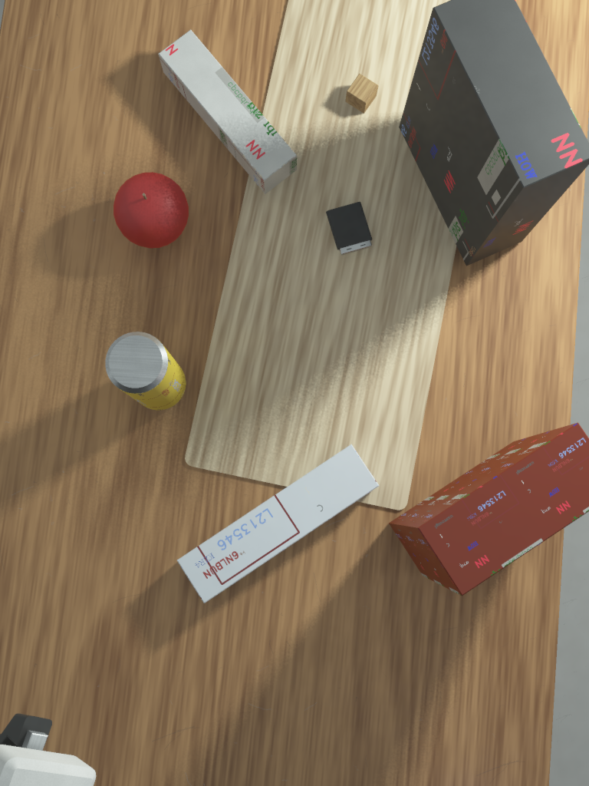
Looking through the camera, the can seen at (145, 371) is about 72.0 cm away.
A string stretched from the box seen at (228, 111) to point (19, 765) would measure 63.5 cm.
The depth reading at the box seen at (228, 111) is 84.8 cm.
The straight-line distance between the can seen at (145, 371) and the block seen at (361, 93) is 37.4 cm.
